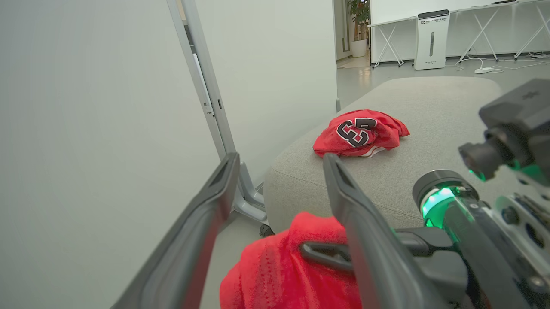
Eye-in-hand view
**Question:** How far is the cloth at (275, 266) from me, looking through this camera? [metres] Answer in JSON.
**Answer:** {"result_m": 0.127}

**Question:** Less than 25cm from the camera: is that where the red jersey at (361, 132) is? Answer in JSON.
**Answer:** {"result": false}

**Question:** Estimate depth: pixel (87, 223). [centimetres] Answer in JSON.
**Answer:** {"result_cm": 49.6}

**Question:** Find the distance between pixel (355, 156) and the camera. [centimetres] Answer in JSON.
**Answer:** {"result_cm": 50.1}

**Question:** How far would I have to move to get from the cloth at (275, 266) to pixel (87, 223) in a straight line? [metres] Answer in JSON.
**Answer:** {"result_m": 0.603}

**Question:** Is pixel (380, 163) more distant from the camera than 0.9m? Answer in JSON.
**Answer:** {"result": false}

